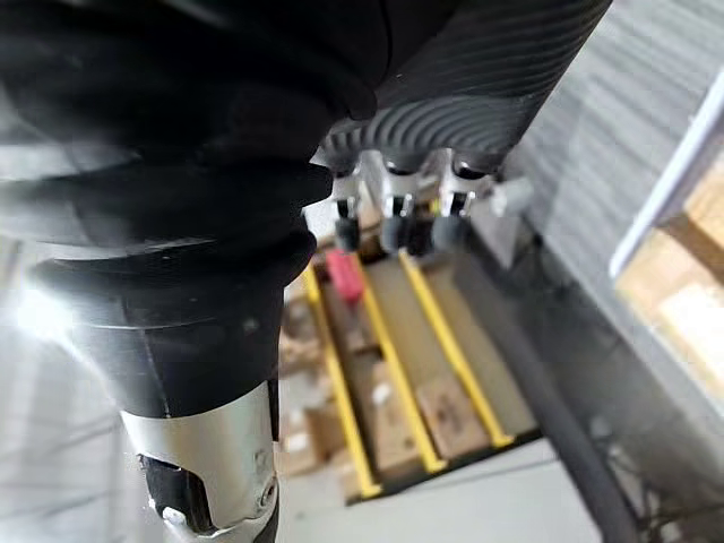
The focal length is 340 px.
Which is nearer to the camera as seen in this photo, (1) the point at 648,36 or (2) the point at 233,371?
(2) the point at 233,371

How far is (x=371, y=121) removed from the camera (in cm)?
10.1

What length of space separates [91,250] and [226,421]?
4.5cm

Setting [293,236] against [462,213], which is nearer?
[293,236]

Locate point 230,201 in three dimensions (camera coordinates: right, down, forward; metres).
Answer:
(-0.020, -0.014, 0.056)

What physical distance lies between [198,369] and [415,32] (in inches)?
3.15

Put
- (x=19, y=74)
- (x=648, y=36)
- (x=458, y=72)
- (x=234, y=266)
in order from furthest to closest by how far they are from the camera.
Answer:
(x=648, y=36), (x=458, y=72), (x=234, y=266), (x=19, y=74)

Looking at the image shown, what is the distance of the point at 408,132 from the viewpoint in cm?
10.8

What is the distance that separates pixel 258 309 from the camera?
0.227 ft

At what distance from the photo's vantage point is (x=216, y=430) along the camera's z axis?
0.08 meters

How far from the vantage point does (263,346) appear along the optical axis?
7.6 cm

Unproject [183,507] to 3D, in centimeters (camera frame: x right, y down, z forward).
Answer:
(-4.0, 5.3, 8.1)

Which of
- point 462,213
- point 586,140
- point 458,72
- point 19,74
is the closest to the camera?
point 19,74

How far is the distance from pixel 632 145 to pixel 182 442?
145.2 centimetres

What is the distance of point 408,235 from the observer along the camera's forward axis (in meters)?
0.18

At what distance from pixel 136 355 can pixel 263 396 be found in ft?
0.10

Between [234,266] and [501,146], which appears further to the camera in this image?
[501,146]

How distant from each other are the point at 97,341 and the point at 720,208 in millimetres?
526

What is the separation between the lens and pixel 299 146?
2.55 inches

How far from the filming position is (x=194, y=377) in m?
0.07

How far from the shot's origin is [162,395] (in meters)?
0.07

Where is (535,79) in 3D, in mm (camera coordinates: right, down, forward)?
(44, -50, 82)

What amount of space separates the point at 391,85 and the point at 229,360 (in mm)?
76
